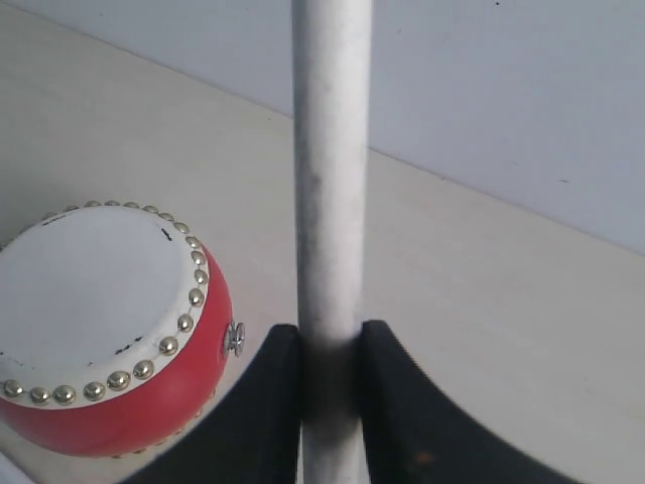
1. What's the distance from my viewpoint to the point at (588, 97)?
approximately 13.9 in
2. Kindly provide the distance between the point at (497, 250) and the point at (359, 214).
approximately 13.9 in
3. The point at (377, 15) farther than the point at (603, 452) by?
approximately 2.8 in
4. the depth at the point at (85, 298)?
approximately 9.5 in
